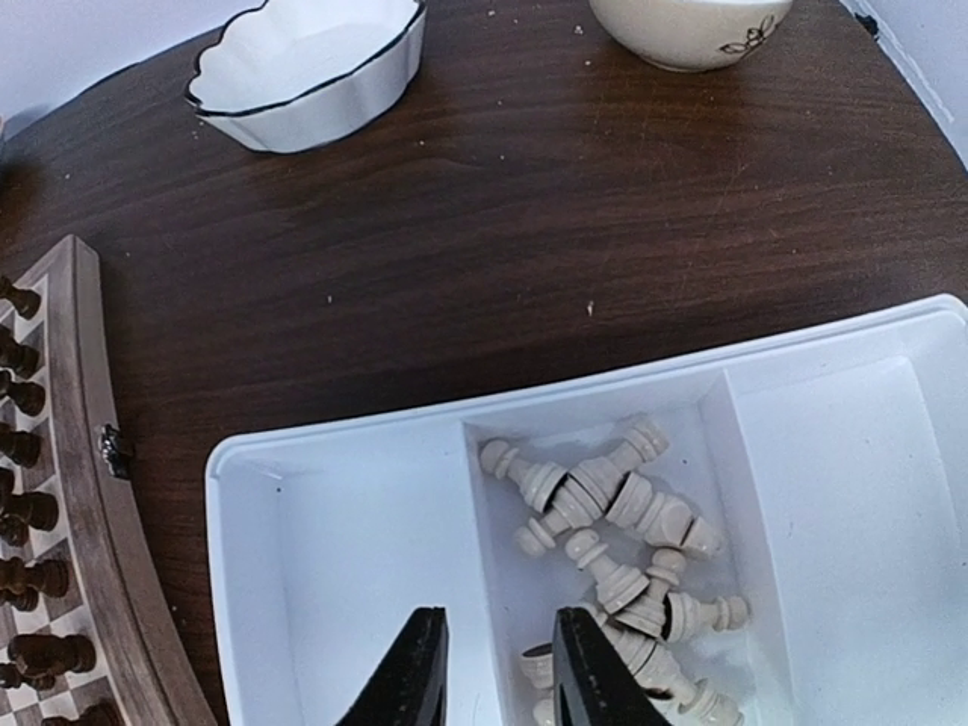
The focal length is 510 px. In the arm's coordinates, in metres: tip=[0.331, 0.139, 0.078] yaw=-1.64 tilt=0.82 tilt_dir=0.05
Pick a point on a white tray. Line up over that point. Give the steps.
White tray: at (348, 575)
Going straight down, the gripper lands at: (528, 606)
Gap right in the picture ~ -0.062 m
Gap up in the picture ~ 0.010 m
Picture right, in the arm's axes = (cos(yaw), sin(yaw)) = (cos(-1.64), sin(-1.64)) = (-0.069, -0.998)
Picture up, in the arm's axes = (-sin(yaw), cos(yaw)) = (0.998, -0.069)
Move = gap right * picture right + gap up * picture up = -0.062 * (-0.069, -0.998) + 0.010 * (0.998, -0.069) = (0.014, 0.061) m
Target = tip + move = (0.331, 0.139) + (0.014, 0.061) = (0.345, 0.200) m
Distance to move = sqrt(0.014**2 + 0.061**2) = 0.063 m
Lined up before the move (within 0.02 m)? 0.063 >= 0.02, so no
